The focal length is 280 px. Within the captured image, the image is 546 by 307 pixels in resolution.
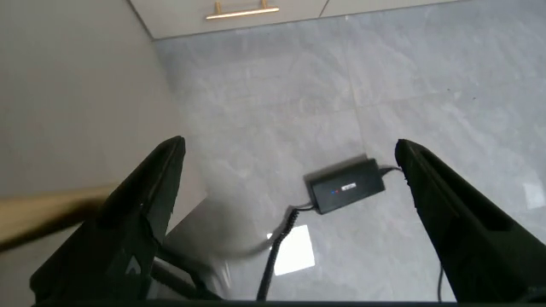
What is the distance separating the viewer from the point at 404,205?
31.20 inches

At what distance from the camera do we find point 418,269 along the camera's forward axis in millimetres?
781

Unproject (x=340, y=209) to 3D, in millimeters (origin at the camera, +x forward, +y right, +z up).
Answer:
(777, 195, -162)

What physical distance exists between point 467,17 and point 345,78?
46.1cm

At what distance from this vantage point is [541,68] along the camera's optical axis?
884 mm

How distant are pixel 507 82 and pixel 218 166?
0.93 m

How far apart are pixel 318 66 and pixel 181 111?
406 mm

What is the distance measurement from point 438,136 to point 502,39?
40.3cm

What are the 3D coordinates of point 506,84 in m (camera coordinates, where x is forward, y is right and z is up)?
(0.862, 0.741, 0.211)

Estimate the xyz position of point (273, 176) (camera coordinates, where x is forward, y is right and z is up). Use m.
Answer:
(0.767, 0.006, -0.067)

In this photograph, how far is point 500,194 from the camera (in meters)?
0.83

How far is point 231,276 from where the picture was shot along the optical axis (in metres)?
0.74

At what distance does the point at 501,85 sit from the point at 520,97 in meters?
0.07

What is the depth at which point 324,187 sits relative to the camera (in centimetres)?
73.1

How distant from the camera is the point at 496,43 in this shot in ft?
2.86

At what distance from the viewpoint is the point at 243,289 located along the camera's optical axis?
741mm

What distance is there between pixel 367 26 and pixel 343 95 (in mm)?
224

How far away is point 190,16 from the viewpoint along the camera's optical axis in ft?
1.95
